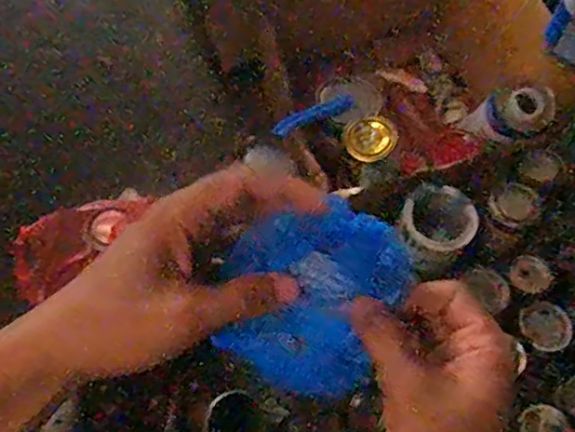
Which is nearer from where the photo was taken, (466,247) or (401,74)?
(466,247)

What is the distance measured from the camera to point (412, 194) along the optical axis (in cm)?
78.3

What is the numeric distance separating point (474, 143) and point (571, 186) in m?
0.141

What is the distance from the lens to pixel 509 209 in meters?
0.757

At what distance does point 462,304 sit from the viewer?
0.312 meters

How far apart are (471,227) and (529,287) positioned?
0.379 ft

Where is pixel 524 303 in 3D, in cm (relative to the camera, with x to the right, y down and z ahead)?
(31.6, 11.6, 76.4)

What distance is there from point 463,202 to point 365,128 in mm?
167

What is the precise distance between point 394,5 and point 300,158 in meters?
0.368

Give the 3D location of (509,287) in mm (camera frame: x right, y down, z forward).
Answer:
(296, 95, 763)

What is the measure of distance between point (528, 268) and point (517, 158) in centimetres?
14.9

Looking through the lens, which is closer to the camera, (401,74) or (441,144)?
(441,144)

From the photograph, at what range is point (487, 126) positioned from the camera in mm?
775

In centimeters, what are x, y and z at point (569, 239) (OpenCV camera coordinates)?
(37.9, 3.2, 76.9)

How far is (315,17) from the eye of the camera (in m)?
0.972

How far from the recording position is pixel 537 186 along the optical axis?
75.9 centimetres

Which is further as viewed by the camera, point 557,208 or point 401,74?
point 401,74

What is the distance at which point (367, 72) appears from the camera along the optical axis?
97.6 cm

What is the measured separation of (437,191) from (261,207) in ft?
1.681

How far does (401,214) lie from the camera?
780 millimetres

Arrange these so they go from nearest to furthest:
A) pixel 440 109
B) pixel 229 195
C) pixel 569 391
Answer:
pixel 229 195, pixel 569 391, pixel 440 109

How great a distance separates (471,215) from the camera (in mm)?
759

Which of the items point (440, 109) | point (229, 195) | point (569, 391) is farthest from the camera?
point (440, 109)
